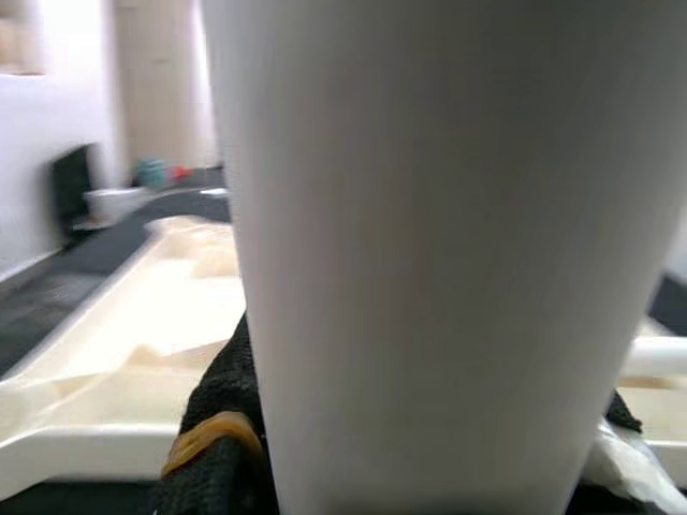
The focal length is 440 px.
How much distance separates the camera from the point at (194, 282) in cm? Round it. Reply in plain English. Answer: The image puts the point at (194, 282) at a depth of 42 cm.
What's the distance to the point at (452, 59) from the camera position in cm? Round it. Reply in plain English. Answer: The camera sees the point at (452, 59) at a depth of 4 cm.
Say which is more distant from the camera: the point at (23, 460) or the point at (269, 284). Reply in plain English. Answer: Between the point at (23, 460) and the point at (269, 284), the greater distance from the camera belongs to the point at (23, 460).
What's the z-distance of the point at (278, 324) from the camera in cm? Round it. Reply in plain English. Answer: From the viewpoint of this photo, the point at (278, 324) is 7 cm away.
